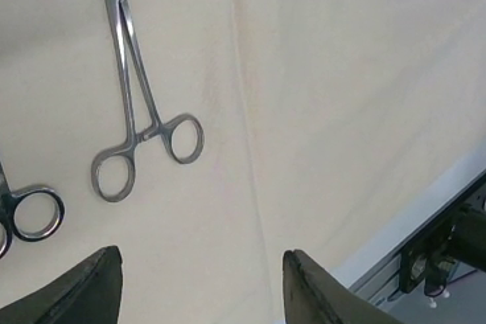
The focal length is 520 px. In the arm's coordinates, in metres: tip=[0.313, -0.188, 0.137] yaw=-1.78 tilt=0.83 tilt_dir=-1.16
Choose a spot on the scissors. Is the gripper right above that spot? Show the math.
Scissors: at (3, 202)
Going straight down, the gripper lands at: (33, 149)
Error right in the picture ≈ -0.017 m
Error up in the picture ≈ -0.020 m
Picture right, in the arm's axes = (cos(yaw), sin(yaw)) = (cos(-1.78), sin(-1.78)) = (-0.208, -0.978)
Picture up, in the arm's axes = (-sin(yaw), cos(yaw)) = (0.978, -0.208)
Move = error right × picture right + error up × picture up = -0.017 × (-0.208, -0.978) + (-0.020) × (0.978, -0.208) = (-0.016, 0.021) m
Goal = tip + move = (0.313, -0.188) + (-0.016, 0.021) = (0.297, -0.167) m
Length of the move = √((-0.016)² + 0.021²) = 0.026 m
Lined up (within 0.02 m)? 0.026 ≥ 0.02, so no
